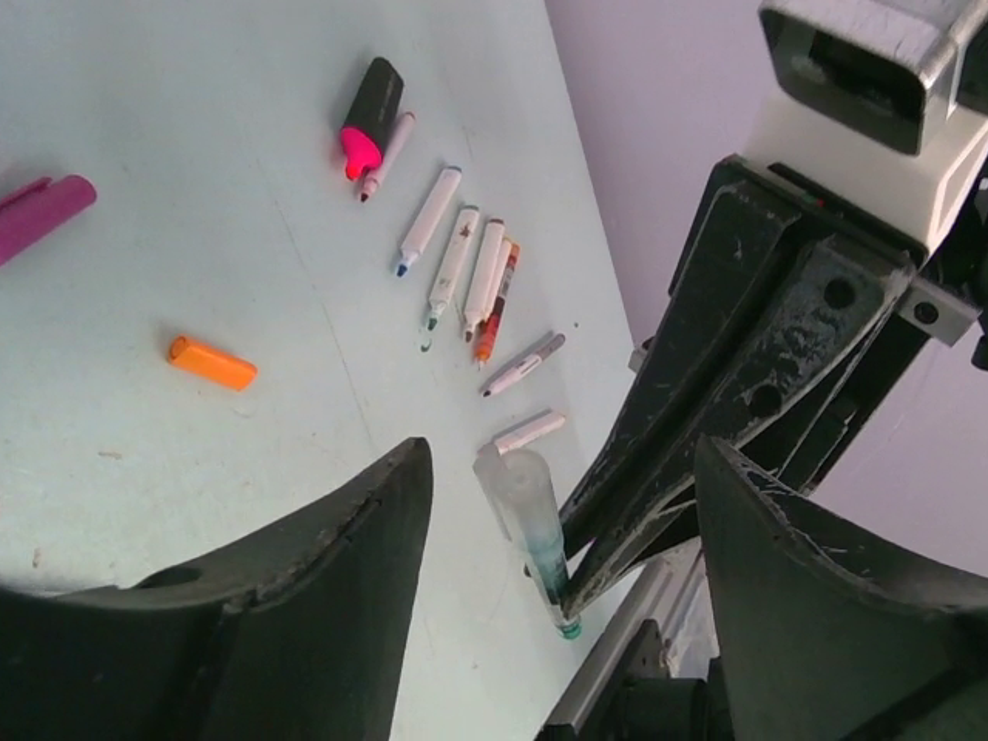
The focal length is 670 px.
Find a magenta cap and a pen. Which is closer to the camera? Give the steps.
Magenta cap: at (8, 224), depth ~ 19.9 cm
Pen: at (417, 238), depth ~ 39.1 cm
Comparison: 19.9 < 39.1
Closer: magenta cap
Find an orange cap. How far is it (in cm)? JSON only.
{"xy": [195, 355], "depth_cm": 24.8}
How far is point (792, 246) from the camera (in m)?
0.171
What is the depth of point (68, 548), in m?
0.204
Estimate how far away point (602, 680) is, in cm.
49.0
